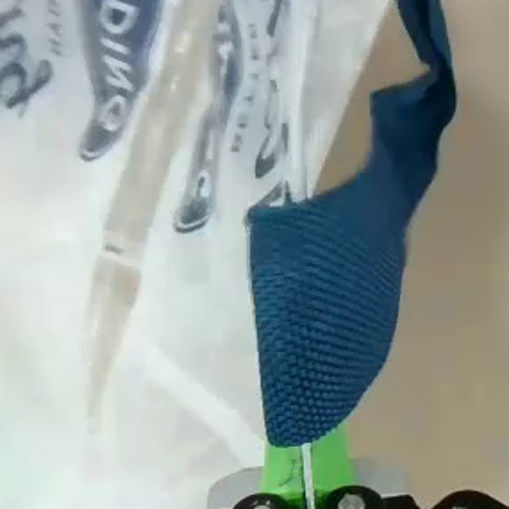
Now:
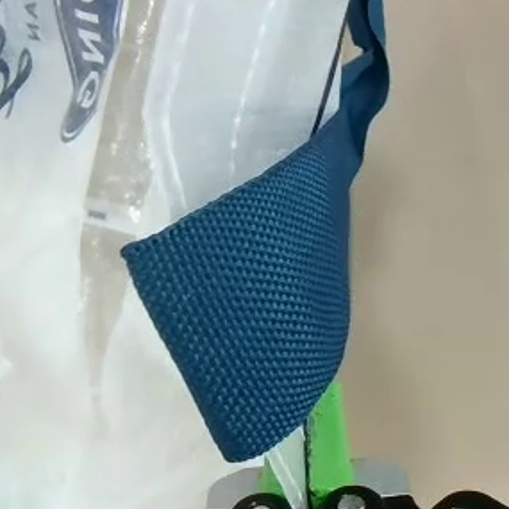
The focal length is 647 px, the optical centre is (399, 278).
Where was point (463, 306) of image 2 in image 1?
[422, 299]
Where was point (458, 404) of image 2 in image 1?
[411, 394]
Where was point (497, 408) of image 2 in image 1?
[450, 404]
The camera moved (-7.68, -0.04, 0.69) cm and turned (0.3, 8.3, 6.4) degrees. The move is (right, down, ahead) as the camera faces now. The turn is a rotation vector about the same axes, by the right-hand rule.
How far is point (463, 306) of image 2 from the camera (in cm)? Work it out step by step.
In image 1: (422, 299)
Lens distortion: small
With the camera's turn undone = (422, 299) rotated by (-0.3, -8.3, -6.4) degrees = (331, 305)
Parallax in x = 331 − 463 = -132 px
Pixels from centre = 331 − 399 = -68 px
Depth = (focal length × move right − pixels from centre × move ahead) / parallax = (647 × (-7.68) − (-68) × 0.69) / (-132) = (-4968.96 − (-46.92)) / (-132) = -4922.04 / (-132) = 37.3 cm
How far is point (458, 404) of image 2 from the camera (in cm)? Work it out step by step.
In image 1: (411, 394)
Lens distortion: small
With the camera's turn undone = (411, 394) rotated by (-0.3, -8.3, -6.4) degrees = (330, 401)
Parallax in x = 330 − 458 = -128 px
Pixels from centre = 330 − 399 = -69 px
Depth = (focal length × move right − pixels from centre × move ahead) / parallax = (647 × (-7.68) − (-69) × 0.69) / (-128) = (-4968.96 − (-47.61)) / (-128) = -4921.35 / (-128) = 38.4 cm
